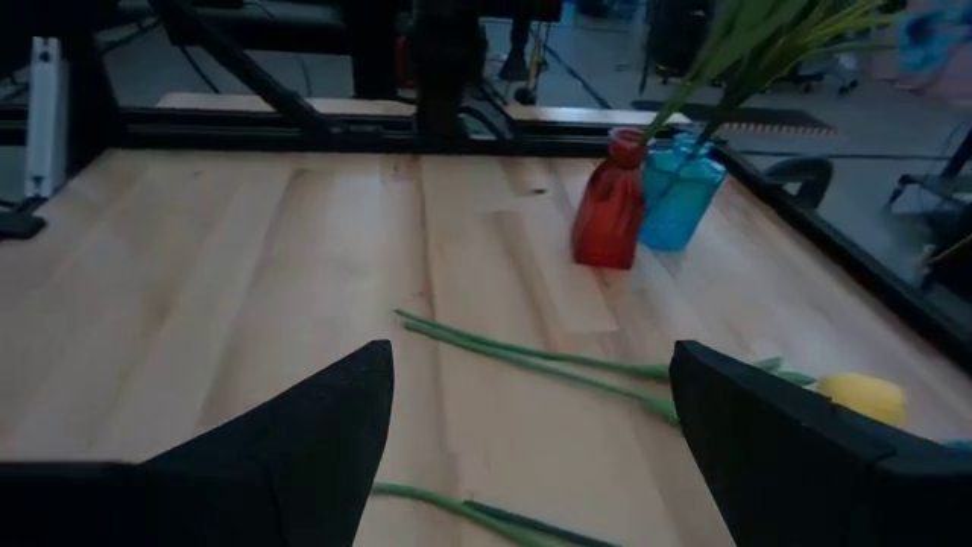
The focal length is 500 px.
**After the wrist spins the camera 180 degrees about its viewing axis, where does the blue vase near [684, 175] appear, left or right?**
Left

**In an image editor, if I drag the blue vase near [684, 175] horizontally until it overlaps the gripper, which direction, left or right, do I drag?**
Left

